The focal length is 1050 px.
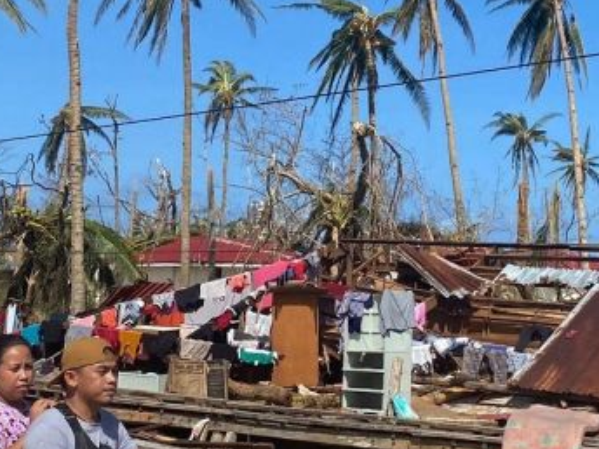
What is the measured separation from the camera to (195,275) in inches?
1566

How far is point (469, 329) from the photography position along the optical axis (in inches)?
687

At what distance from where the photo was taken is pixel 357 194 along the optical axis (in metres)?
22.2

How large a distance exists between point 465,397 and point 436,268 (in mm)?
3234

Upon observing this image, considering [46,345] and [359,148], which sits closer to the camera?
[46,345]

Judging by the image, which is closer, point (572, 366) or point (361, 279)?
point (572, 366)

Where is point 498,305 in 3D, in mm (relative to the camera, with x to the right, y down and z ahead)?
(3269, 1326, 17096)

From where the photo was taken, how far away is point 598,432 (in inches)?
443

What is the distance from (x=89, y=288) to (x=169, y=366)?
10.2m

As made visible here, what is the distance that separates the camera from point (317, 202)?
2332cm

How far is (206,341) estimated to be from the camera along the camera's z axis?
58.1ft

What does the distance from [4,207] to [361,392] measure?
13.6m

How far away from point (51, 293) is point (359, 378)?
39.9 feet

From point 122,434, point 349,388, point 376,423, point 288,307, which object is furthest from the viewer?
point 288,307

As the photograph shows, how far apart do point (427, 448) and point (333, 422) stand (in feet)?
4.39

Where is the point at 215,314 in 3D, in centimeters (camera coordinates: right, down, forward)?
(-147, 156, 1839)

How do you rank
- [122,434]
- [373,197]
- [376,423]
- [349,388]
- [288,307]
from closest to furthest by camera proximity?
1. [122,434]
2. [376,423]
3. [349,388]
4. [288,307]
5. [373,197]

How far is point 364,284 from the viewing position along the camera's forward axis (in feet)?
61.3

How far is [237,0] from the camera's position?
1455 inches

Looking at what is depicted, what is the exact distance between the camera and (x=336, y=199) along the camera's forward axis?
22.3m

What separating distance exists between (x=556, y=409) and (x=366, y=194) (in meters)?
12.2

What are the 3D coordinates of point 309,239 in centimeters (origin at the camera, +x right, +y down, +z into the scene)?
(22, 34, 2385)

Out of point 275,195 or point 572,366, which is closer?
point 572,366
